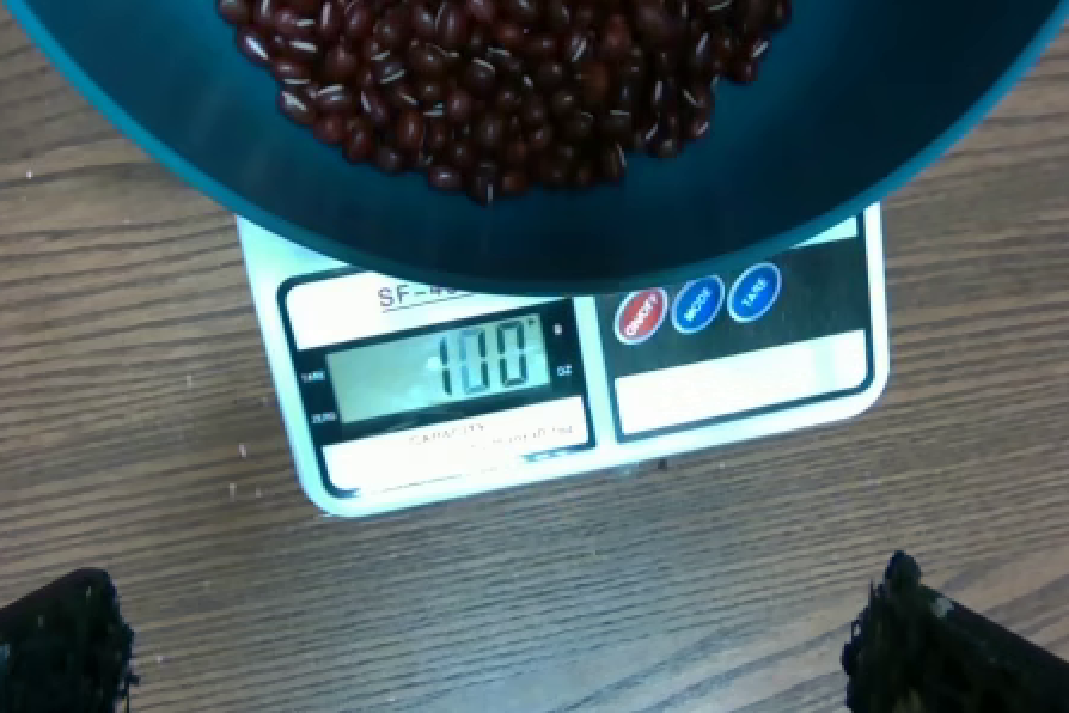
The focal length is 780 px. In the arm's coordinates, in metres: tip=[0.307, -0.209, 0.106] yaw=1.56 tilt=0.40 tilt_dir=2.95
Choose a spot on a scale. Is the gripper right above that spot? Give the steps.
Scale: at (460, 395)
Where the gripper would land: (473, 451)
Error right in the image: about -0.004 m
Error up in the image: about 0.014 m
Image right, in the arm's axes = (cos(yaw), sin(yaw)) = (cos(1.56), sin(1.56)) = (0.011, 1.000)
Image up, in the arm's axes = (-sin(yaw), cos(yaw)) = (-1.000, 0.011)
Move = error right * image right + error up * image up = -0.004 * (0.011, 1.000) + 0.014 * (-1.000, 0.011) = (-0.014, -0.004) m
Goal = tip + move = (0.307, -0.209) + (-0.014, -0.004) = (0.293, -0.213) m
Distance to move = sqrt((-0.014)^2 + (-0.004)^2) = 0.015 m
Lined up (within 0.02 m)? 0.015 < 0.02, so yes
